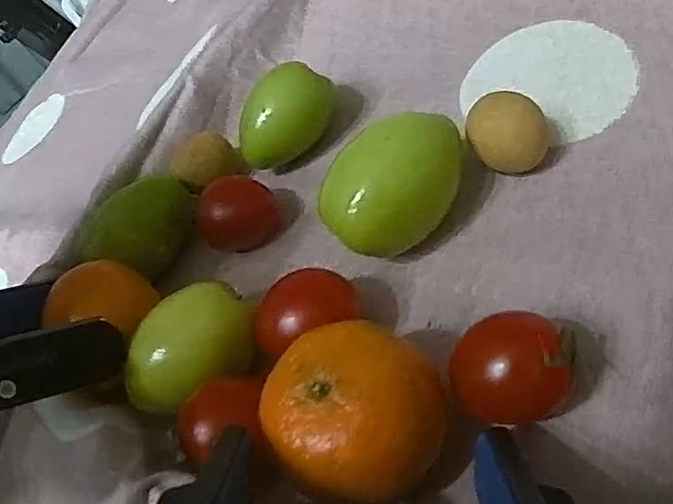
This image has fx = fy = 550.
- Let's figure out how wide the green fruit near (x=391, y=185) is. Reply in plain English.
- 48 millimeters wide.
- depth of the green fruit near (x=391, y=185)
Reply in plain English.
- It's roughly 147 millimeters from the lens.
